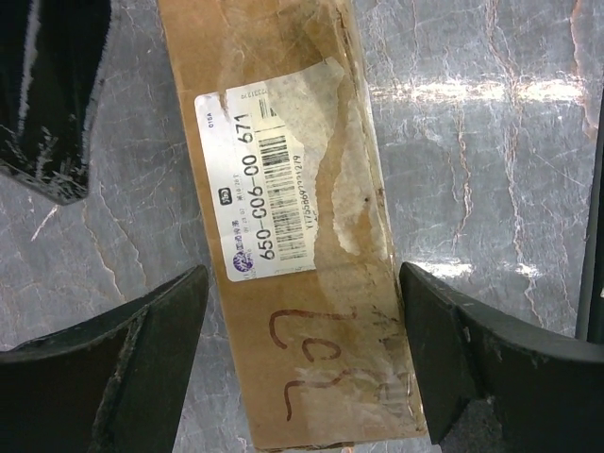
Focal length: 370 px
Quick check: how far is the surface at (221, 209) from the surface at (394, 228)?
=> 105 mm
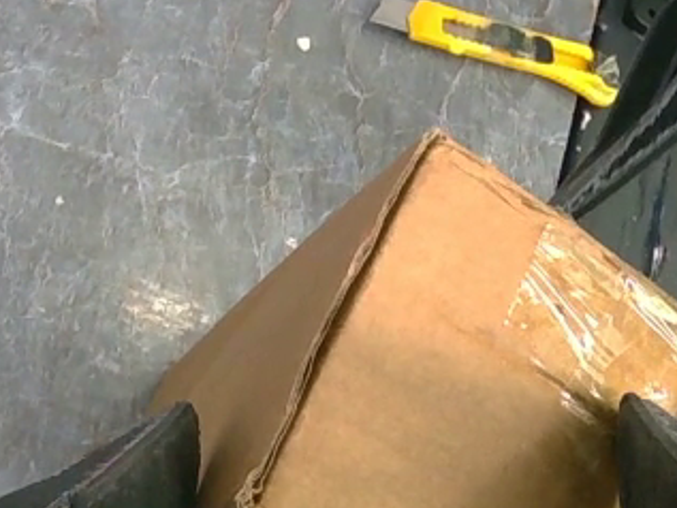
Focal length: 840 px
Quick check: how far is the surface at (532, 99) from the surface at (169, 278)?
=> 220 mm
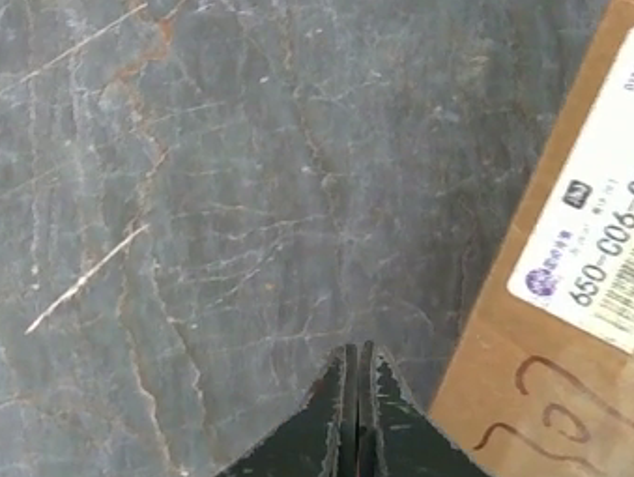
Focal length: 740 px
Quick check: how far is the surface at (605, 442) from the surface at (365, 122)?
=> 154 mm
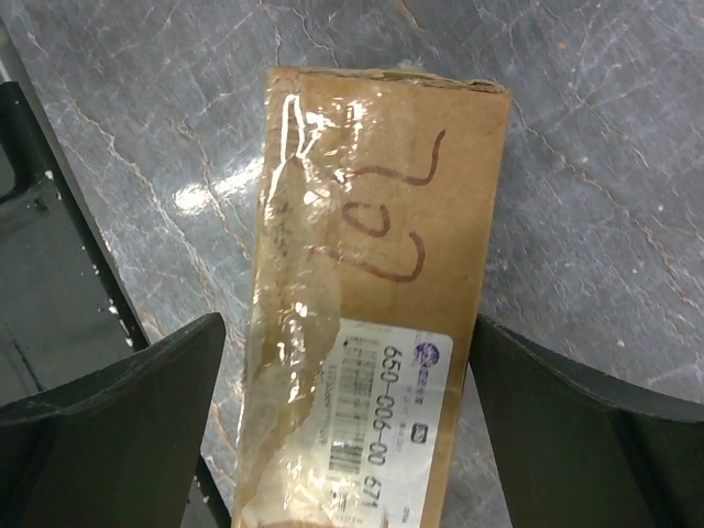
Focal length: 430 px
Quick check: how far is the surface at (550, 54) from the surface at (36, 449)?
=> 214 mm
